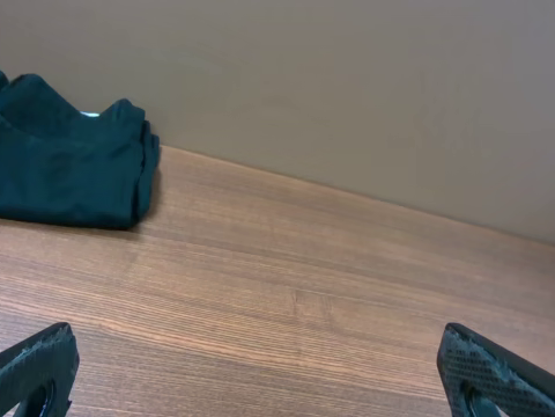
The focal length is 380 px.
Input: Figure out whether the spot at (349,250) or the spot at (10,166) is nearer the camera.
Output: spot at (10,166)
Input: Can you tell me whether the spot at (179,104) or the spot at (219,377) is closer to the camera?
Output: spot at (219,377)
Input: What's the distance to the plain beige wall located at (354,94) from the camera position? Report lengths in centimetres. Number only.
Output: 56.0
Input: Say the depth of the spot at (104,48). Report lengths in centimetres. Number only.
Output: 51.1
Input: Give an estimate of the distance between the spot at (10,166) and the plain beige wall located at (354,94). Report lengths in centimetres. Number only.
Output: 45.1
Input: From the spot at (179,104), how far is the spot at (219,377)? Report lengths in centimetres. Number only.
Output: 41.2
